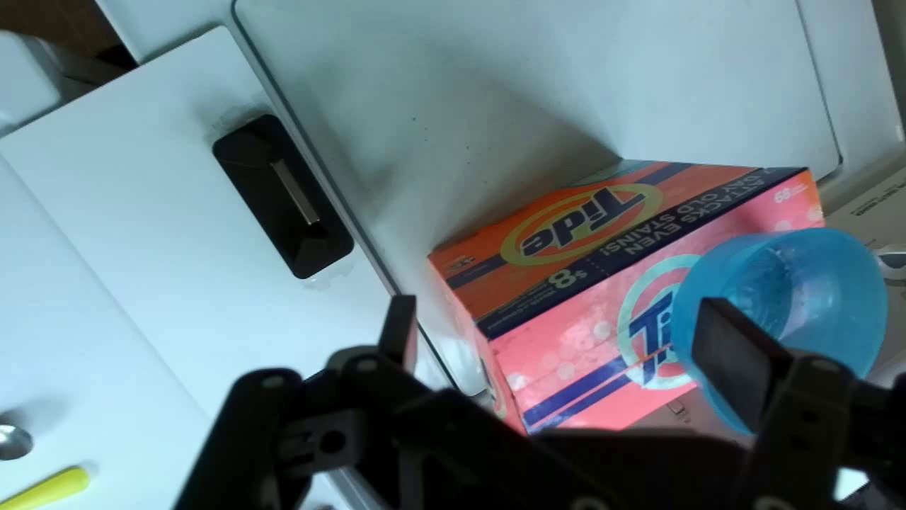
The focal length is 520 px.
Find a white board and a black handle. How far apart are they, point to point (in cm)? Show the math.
White board: at (177, 212), depth ≈ 44.6 cm
Black handle: at (283, 198), depth ≈ 44.7 cm
Difference across the image ≈ 9.2 cm
Depth difference = 44.7 − 44.6 = 0.1 cm
Total distance = √(difference across the image² + depth difference²) = √(9.2² + 0.1²) = 9.2 cm
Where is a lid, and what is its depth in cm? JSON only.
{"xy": [495, 85], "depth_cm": 48.6}
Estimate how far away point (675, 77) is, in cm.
52.3
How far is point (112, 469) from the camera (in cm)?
48.4
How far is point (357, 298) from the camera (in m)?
0.492
